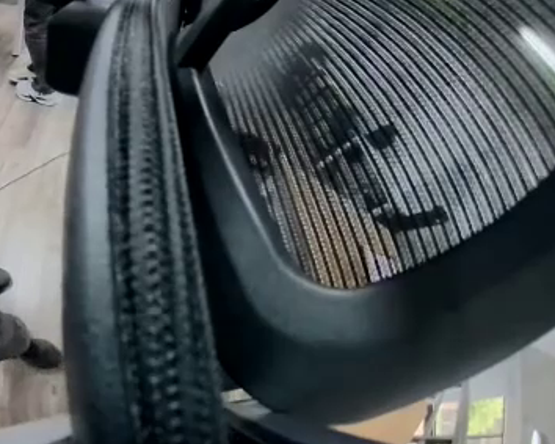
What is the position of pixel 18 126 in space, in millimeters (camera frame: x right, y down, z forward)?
(-1275, -646, 785)

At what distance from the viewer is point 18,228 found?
61.1 centimetres

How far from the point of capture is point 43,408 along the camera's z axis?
375 mm

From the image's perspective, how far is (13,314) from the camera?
0.461 metres

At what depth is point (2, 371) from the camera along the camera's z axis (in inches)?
13.00

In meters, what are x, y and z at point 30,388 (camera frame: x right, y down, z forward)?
(-0.831, 0.554, 0.380)

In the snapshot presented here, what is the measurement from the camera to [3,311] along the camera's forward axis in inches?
17.26

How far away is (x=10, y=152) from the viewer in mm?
703

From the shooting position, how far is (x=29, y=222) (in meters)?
0.660

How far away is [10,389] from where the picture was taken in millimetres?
319

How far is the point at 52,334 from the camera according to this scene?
0.544 m

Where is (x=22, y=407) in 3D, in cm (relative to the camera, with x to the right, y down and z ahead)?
(-83.8, 61.0, 32.2)
